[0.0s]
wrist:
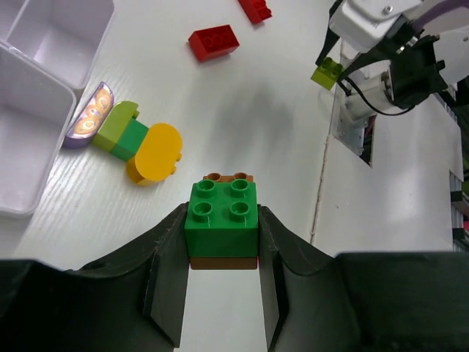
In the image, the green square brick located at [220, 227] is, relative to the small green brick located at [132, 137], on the right.
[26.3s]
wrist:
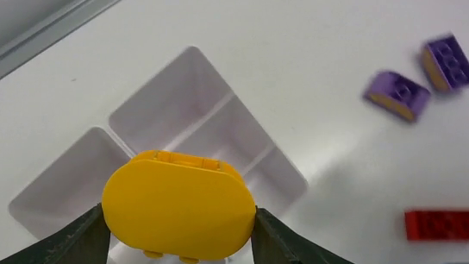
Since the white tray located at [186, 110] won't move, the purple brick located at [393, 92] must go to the left in the image to meet it.
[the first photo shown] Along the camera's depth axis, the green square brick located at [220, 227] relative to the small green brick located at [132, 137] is closer.
